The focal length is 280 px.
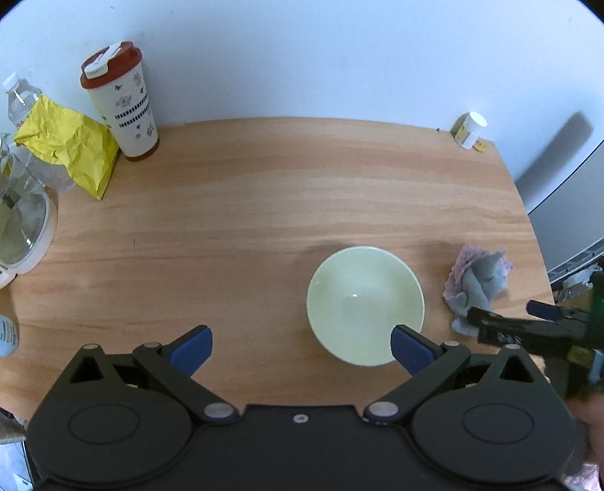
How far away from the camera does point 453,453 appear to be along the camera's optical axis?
0.040 metres

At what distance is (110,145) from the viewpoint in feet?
1.150

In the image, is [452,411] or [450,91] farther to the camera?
[450,91]

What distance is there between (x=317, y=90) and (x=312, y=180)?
0.553 ft

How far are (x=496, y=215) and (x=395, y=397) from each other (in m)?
0.528

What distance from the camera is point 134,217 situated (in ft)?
1.114

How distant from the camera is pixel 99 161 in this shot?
1.105 ft

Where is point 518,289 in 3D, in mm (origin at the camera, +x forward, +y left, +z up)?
(375, -357, -51)

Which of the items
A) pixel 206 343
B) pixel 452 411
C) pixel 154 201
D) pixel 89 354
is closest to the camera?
pixel 452 411

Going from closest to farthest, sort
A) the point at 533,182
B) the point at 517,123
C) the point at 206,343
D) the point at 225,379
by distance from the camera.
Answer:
the point at 206,343, the point at 225,379, the point at 517,123, the point at 533,182

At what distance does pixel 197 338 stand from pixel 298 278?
224 millimetres

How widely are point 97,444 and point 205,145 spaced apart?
456 millimetres

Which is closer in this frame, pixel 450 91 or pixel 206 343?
pixel 206 343

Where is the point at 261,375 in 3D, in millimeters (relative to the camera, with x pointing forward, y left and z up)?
(275, 43, -120)

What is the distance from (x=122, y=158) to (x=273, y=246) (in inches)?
12.24

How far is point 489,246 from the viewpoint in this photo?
1.338 ft

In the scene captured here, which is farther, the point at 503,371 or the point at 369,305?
the point at 369,305

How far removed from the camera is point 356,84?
414 millimetres

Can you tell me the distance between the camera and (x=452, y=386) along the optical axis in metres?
0.073

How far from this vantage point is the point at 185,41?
0.296 m

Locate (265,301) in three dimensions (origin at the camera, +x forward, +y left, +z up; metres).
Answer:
(0.315, 0.043, -0.047)

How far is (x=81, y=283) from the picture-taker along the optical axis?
11.15 inches

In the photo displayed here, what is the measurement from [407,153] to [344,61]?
0.204 m
